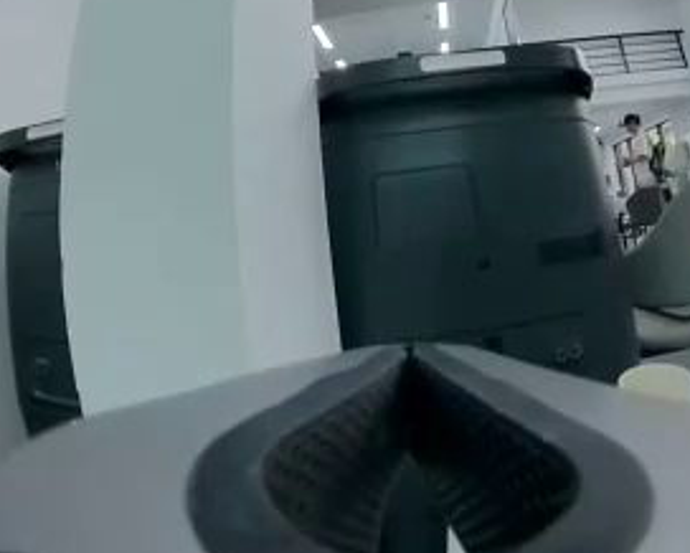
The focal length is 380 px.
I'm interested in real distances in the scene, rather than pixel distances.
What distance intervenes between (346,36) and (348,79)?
5779mm

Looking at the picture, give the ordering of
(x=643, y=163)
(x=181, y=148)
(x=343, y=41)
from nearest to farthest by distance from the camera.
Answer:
1. (x=181, y=148)
2. (x=643, y=163)
3. (x=343, y=41)

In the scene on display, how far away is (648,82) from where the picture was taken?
14.071ft

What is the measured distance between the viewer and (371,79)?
0.479m

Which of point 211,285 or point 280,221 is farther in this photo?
point 280,221

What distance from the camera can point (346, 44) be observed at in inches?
205.68

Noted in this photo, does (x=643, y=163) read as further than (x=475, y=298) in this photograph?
Yes

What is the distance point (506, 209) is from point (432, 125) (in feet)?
0.550

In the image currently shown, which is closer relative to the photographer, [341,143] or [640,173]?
[341,143]

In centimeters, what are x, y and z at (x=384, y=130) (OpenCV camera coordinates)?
(5.6, -21.5, 53.7)

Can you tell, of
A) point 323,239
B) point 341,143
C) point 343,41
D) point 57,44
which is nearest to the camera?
point 323,239

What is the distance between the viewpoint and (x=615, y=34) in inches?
164.46

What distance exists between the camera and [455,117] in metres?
0.514

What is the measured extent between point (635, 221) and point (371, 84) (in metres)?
4.084

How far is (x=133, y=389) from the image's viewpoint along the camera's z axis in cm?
34.3

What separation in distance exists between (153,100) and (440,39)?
5979mm

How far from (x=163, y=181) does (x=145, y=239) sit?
5.2 cm

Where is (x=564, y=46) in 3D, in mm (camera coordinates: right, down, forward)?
(331, -334, 444)

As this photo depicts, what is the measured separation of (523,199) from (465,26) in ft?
19.031

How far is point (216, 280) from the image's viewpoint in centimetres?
30.4

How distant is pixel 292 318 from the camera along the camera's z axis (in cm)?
39.0

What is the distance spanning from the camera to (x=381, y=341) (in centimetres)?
58.2

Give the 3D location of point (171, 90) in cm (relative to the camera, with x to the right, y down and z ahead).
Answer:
(-15.6, -15.1, 29.5)
